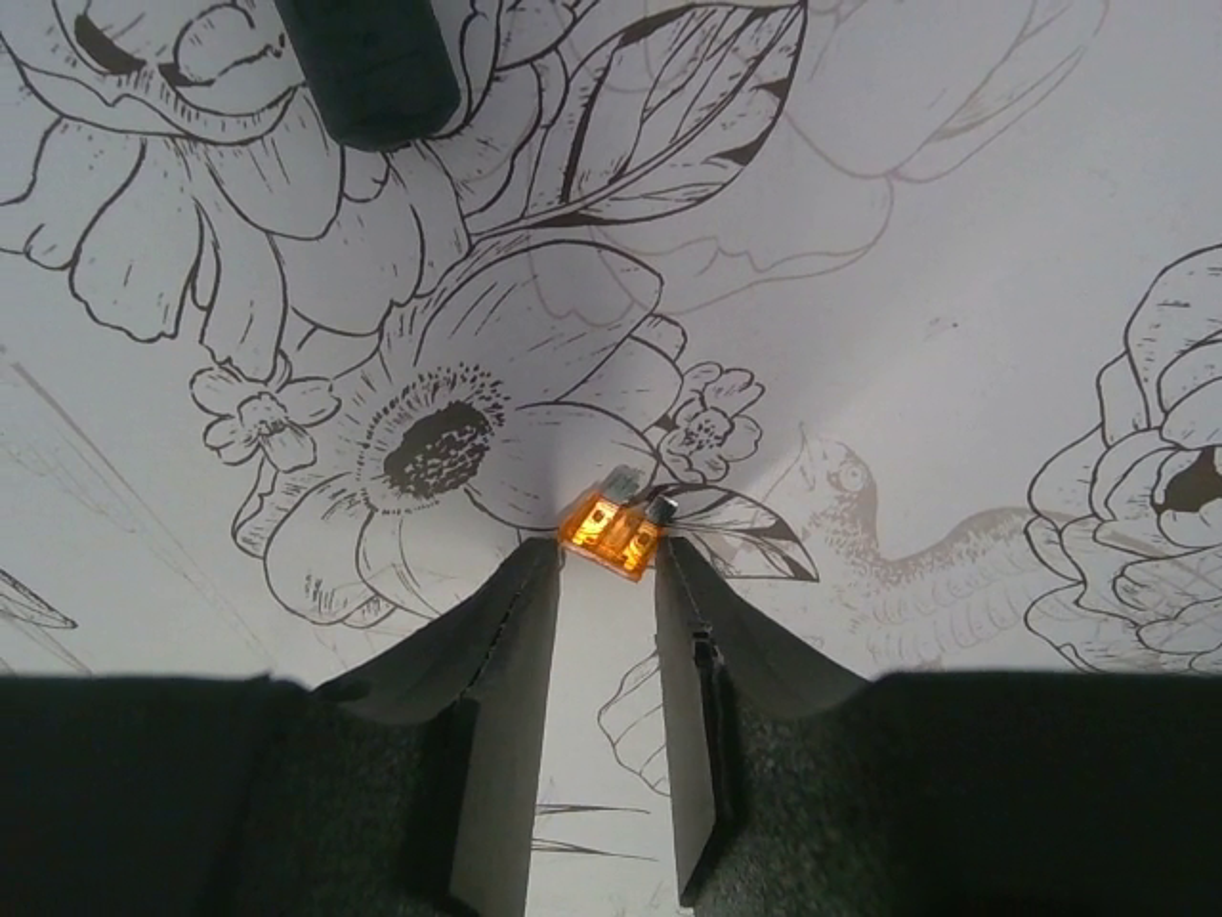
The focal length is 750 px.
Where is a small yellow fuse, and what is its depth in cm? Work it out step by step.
Location: (613, 530)
Endpoints: (598, 559), (638, 477)
Size in pixels = sqrt((638 - 598)^2 + (559 - 477)^2) = 91 px
Real size: about 1.8 cm
Depth = focal length * real size / size in pixels = 750 * 1.8 / 91 = 14.8 cm
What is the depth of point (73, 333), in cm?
12.1
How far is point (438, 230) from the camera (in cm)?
11.7
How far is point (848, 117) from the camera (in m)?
0.11
